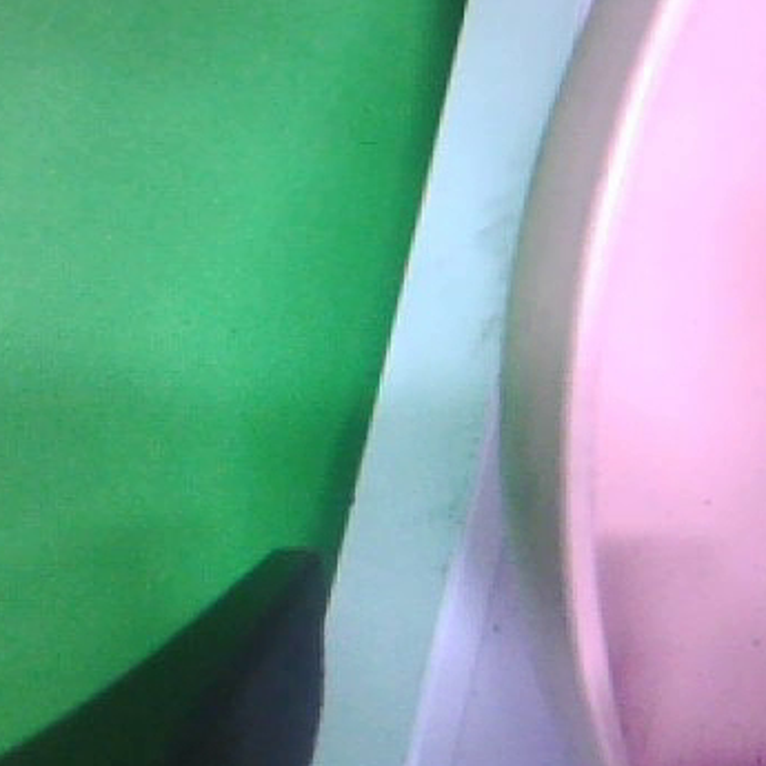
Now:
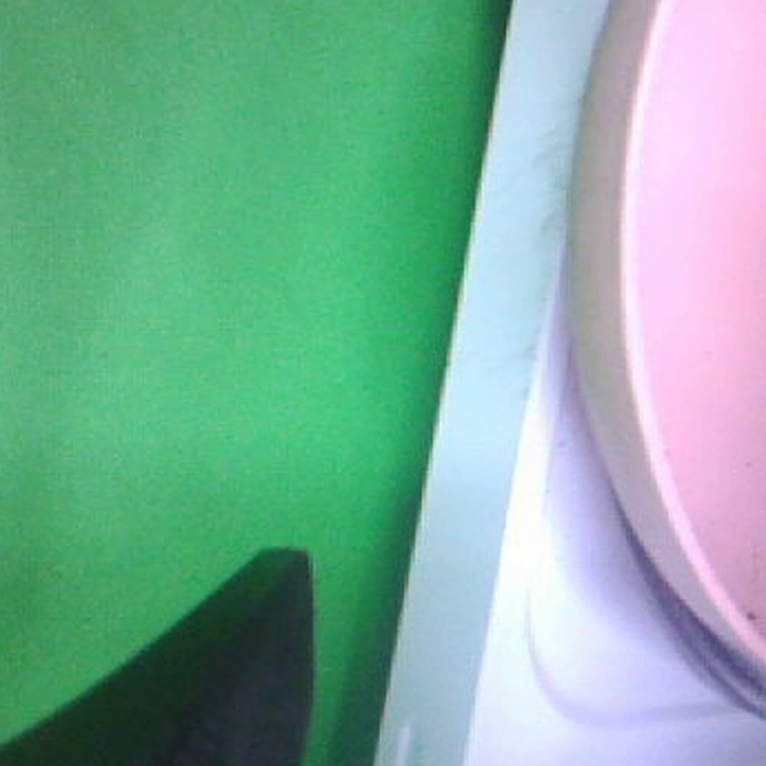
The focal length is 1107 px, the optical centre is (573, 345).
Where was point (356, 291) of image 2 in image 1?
[232, 396]
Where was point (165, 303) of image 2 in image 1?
out of view
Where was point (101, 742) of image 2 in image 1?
on the gripper
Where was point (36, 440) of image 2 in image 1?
out of view
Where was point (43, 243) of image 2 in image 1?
out of view
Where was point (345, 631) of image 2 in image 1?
out of view
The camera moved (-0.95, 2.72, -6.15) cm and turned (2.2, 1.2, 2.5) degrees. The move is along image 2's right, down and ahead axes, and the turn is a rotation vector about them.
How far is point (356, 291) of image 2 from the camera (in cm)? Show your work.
In image 1: (232, 396)
Lens distortion: small
With the camera's turn undone = (232, 396) rotated by (-2.2, -1.2, -2.5) degrees = (209, 455)
Disparity in y = 455 - 291 = 164 px
Pixels from centre = 455 - 345 = 110 px
Depth = (focal length * move down - pixels from centre * move ahead) / disparity = (1107 * 2.72 - 110 * (-6.15)) / 164 = (3011.04 - (-676.5)) / 164 = 3687.54 / 164 = 22.5 cm
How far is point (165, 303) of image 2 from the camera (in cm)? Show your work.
In image 1: out of view, so can't triangulate
Estimated depth: about 20.0 cm
